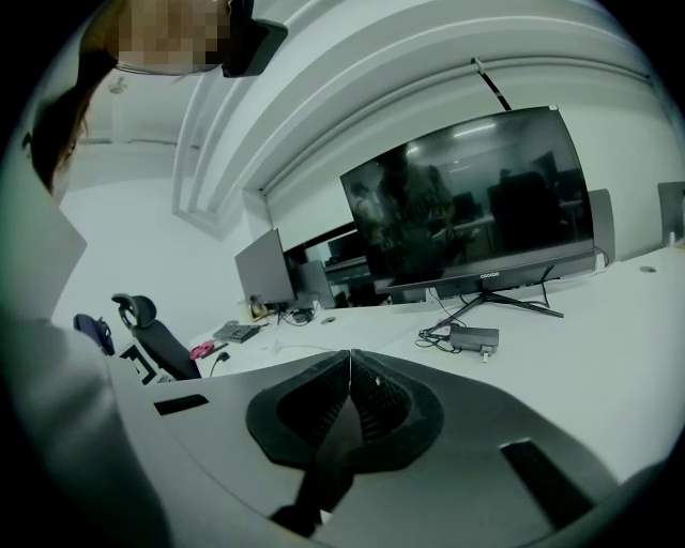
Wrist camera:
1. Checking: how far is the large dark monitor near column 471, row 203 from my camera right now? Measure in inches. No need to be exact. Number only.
11
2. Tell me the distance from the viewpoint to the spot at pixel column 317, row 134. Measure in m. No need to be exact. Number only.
0.79
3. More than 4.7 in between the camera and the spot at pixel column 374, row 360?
No.
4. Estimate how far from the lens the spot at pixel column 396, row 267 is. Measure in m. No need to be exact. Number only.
0.41
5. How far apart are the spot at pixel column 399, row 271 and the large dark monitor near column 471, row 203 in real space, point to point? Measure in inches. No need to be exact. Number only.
9
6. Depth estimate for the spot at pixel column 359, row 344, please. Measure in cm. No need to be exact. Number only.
42
